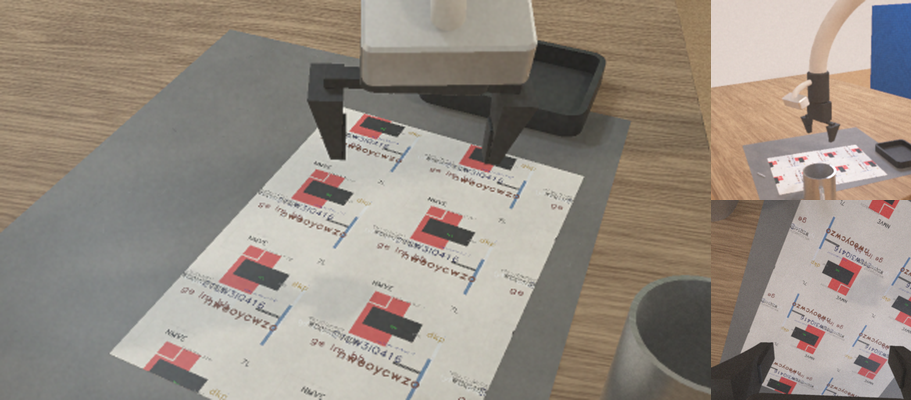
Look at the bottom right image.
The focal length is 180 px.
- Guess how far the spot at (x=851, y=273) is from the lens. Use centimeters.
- 21 cm
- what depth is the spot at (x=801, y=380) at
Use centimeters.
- 27 cm
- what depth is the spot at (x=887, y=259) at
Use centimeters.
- 20 cm
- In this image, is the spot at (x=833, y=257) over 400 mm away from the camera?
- no
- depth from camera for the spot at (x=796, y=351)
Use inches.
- 10 in
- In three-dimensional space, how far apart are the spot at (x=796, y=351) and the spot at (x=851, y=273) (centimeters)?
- 13 cm
